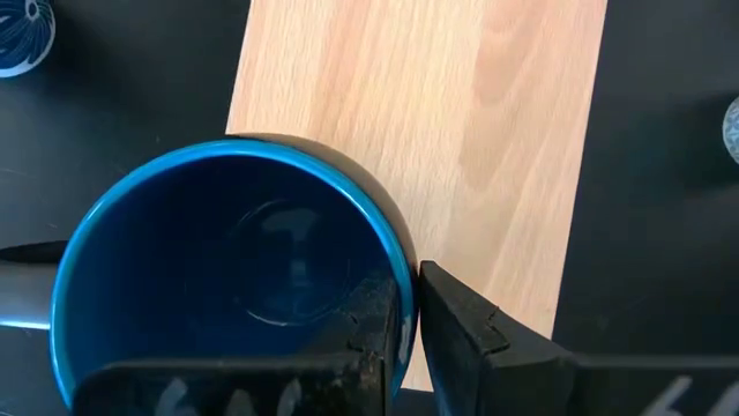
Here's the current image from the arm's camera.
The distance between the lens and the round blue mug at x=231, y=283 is six inches.
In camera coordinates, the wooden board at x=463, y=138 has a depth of eight inches.
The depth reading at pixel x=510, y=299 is eight inches.
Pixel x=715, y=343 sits eleven inches from the camera.
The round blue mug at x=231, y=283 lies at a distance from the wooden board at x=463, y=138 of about five inches.
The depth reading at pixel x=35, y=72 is nine inches.
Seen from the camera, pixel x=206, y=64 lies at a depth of nine inches.
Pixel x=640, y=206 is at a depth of ten inches.
